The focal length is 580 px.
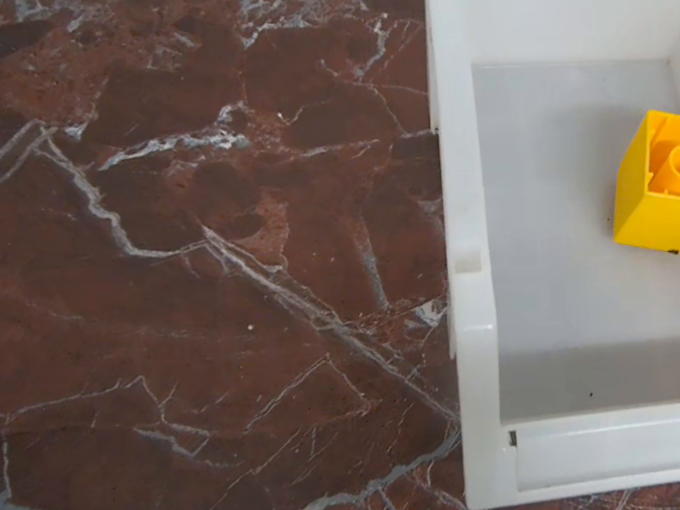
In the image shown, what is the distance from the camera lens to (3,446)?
0.749ft

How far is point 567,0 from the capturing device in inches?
8.47

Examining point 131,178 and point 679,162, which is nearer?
point 679,162

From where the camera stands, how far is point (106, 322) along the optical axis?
23.8 cm

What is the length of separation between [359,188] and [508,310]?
76 millimetres

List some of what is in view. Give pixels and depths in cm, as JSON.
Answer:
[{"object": "yellow lego", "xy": [675, 181], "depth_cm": 17.7}]

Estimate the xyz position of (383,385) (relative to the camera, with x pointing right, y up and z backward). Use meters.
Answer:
(0.017, -0.045, -0.212)

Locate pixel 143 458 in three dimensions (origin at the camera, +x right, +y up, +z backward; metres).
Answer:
(-0.063, -0.065, -0.218)

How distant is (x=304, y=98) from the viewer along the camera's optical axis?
0.261 meters

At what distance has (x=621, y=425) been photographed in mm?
151

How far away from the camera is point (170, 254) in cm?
24.4

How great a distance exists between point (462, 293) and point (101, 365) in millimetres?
147

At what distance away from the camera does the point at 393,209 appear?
0.776 ft

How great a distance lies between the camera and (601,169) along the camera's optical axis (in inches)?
8.85

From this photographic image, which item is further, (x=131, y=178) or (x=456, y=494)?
(x=131, y=178)

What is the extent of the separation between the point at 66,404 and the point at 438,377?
12.7 centimetres

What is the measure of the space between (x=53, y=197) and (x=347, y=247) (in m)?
0.111

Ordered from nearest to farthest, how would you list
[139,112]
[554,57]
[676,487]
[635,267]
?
[676,487] < [635,267] < [554,57] < [139,112]
